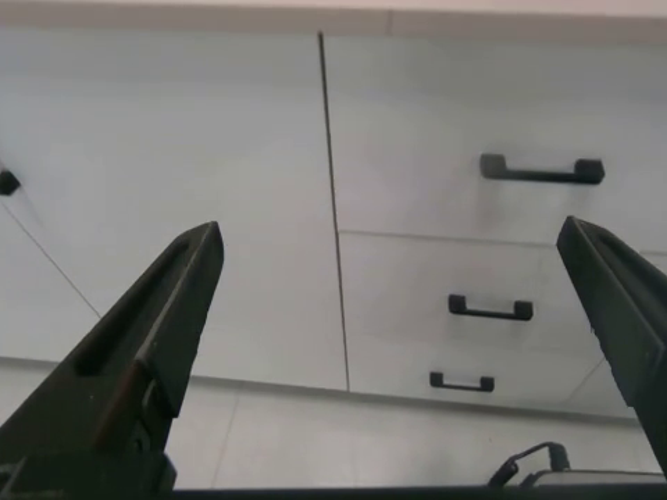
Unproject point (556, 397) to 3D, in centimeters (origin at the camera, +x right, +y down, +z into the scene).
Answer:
(37.1, 24.5, 72.0)

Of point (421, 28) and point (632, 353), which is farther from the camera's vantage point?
point (421, 28)

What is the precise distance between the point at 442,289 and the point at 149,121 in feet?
1.16

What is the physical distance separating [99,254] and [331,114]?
365 millimetres

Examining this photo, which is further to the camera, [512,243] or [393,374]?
[393,374]

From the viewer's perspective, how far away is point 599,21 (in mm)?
268

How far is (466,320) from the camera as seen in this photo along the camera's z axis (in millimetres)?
577

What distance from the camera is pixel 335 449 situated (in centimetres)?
84.1

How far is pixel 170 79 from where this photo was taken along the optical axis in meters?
0.35

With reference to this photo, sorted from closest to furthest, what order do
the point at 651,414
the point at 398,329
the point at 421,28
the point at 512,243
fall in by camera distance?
the point at 651,414 < the point at 421,28 < the point at 512,243 < the point at 398,329

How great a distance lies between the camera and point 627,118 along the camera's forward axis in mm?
329

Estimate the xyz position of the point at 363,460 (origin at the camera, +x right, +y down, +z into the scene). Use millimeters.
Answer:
(57, 388, 825)

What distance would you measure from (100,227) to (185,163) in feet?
0.54

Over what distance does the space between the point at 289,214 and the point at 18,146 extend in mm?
261

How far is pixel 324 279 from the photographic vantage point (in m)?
0.54

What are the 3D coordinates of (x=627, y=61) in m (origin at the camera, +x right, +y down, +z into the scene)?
(0.203, -0.130, 0.297)

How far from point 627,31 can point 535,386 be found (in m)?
0.57

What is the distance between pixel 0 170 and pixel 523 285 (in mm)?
566

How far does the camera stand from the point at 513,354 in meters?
0.63

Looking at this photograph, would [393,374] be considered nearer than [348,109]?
No

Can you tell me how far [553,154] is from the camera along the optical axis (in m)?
0.36

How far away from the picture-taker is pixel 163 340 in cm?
9.0

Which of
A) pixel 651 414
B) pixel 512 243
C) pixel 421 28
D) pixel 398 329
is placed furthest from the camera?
pixel 398 329
